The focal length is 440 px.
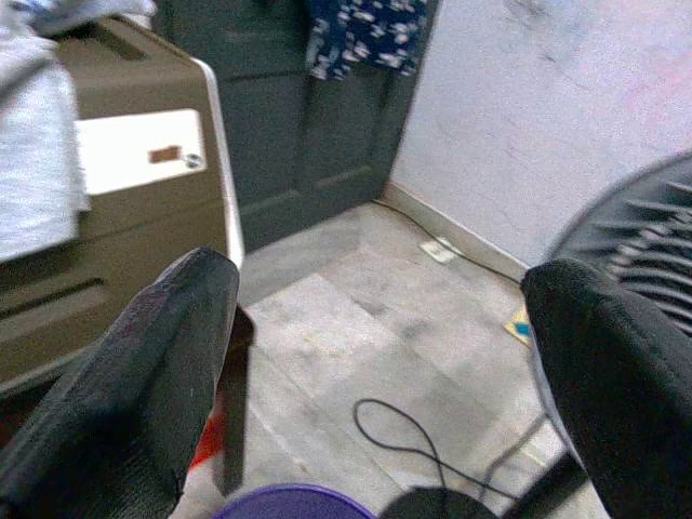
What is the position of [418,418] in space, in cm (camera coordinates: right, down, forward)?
(16.0, 35.9, 94.3)

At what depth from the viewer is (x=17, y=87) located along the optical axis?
9.80 inches

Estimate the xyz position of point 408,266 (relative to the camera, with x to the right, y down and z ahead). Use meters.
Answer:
(0.190, 0.038, 1.313)

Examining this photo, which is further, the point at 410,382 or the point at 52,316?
the point at 410,382

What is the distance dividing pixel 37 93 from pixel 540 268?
29.5cm

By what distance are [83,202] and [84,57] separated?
131 millimetres

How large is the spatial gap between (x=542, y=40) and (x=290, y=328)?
37.14 inches

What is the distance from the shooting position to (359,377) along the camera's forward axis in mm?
995

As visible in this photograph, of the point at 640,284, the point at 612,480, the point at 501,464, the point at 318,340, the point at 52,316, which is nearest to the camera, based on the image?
the point at 612,480

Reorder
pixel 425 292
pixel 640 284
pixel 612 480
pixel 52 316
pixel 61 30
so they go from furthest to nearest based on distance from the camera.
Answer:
1. pixel 425 292
2. pixel 61 30
3. pixel 52 316
4. pixel 640 284
5. pixel 612 480

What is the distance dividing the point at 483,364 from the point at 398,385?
0.241 m

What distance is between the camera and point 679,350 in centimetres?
6.3

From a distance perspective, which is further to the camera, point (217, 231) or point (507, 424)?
point (507, 424)

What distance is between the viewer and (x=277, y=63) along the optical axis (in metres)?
0.946

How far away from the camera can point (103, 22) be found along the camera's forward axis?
0.400 m

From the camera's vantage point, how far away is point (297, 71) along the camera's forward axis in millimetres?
996

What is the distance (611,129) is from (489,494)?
868mm

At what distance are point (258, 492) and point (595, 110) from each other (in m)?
1.084

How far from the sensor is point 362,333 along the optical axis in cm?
109.2

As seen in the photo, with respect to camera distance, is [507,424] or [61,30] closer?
[61,30]

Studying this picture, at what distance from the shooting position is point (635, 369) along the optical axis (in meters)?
0.065

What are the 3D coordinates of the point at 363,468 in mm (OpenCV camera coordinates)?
(36, 420, 847)

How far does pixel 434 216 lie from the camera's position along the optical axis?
4.685 feet
